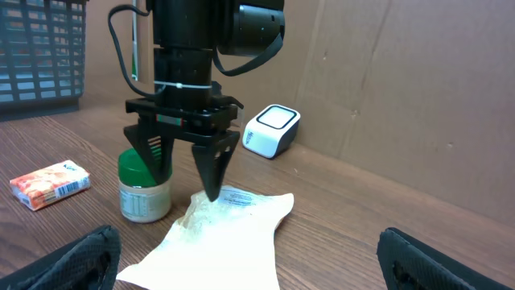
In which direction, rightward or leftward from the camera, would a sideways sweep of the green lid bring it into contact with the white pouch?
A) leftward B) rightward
B
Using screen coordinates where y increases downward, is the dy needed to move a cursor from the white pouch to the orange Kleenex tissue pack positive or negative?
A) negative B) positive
A
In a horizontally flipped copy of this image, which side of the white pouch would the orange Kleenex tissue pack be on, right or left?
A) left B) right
B
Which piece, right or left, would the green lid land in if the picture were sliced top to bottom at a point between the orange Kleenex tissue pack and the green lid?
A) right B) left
A
